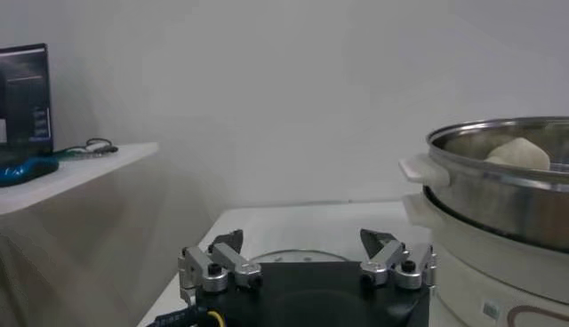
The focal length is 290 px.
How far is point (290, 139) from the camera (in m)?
0.727
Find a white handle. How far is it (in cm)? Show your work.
Pixel: (423, 171)
Opposite edges: (402, 170), (445, 170)
Size in pixels = 445 - 402 = 43 px
Actual size: about 5.0 cm
Distance = focal length * actual size / size in pixels = 290 * 5.0 / 43 = 33.7 cm
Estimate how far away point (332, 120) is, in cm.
70.0
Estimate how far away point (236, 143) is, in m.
0.749
